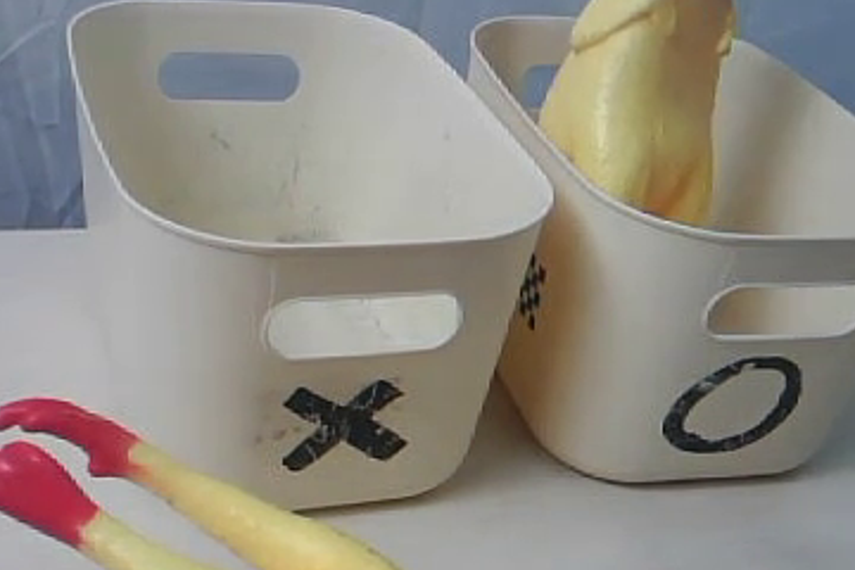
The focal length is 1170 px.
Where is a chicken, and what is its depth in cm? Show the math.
Pixel: (628, 108)
Endpoints: (572, 51), (718, 70)
Span in the image = √((718 - 572)² + (70 - 51)²) = 147 px
Actual span ≈ 6.8 cm
Depth = focal length × actual span / span in the image = 1170 × 6.8 / 147 = 54.1 cm
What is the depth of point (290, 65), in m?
0.683
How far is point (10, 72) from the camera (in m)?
0.767
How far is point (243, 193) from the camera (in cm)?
65.9
